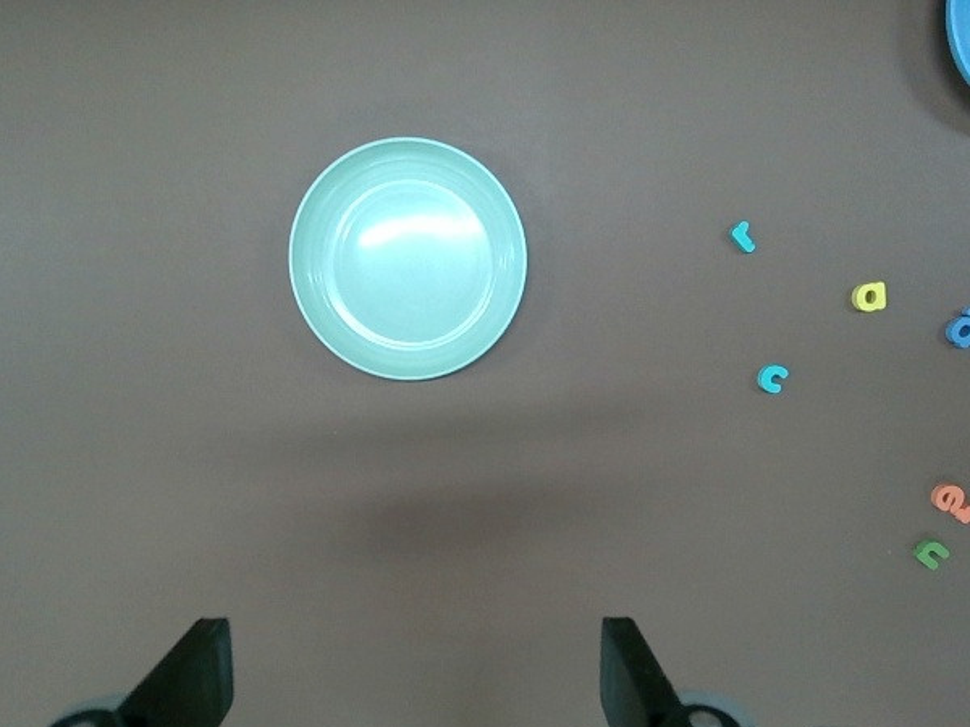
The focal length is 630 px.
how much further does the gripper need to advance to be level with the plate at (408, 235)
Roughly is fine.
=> 15 in
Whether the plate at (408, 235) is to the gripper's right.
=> Nope
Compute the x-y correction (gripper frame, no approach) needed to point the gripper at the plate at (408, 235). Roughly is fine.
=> 1 in to the left / 7 in up
